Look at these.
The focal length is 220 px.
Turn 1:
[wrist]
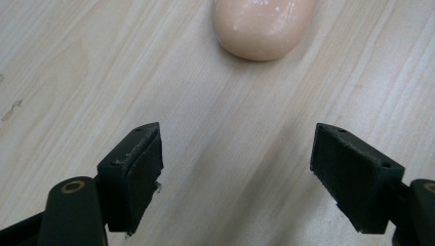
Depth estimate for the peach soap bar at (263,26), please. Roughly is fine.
approximately 115 mm

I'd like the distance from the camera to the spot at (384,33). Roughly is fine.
approximately 131 mm

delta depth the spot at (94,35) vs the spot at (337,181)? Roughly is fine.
approximately 76 mm

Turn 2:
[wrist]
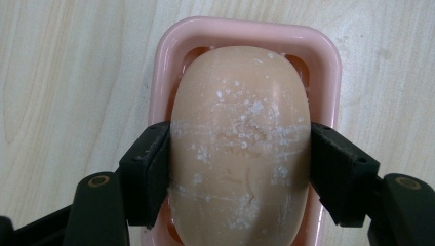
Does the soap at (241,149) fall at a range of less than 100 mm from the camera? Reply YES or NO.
YES

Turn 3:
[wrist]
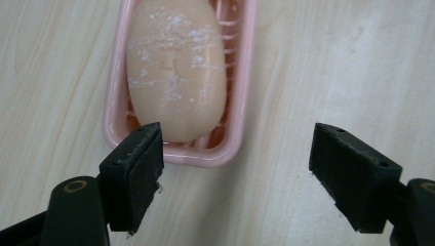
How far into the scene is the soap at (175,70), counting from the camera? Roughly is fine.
approximately 120 mm

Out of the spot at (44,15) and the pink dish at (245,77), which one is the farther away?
the spot at (44,15)

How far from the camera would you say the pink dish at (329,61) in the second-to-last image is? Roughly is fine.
approximately 99 mm

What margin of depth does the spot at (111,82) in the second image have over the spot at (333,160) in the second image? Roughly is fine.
approximately 61 mm

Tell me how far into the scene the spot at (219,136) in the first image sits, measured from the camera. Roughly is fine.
approximately 133 mm

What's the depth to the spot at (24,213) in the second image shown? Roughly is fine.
approximately 139 mm

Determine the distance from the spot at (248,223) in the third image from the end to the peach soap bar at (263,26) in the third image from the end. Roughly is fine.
approximately 106 mm

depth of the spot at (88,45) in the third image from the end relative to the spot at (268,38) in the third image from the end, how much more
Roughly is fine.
approximately 40 mm

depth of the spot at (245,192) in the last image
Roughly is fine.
approximately 158 mm

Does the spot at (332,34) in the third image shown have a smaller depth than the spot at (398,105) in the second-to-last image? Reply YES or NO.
NO

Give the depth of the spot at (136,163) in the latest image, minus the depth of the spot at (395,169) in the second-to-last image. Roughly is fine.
-62 mm

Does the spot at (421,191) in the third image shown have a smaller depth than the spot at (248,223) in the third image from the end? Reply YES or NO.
YES

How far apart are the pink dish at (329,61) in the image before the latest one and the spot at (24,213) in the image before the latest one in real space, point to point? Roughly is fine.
approximately 195 mm

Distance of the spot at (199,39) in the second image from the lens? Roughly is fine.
approximately 107 mm

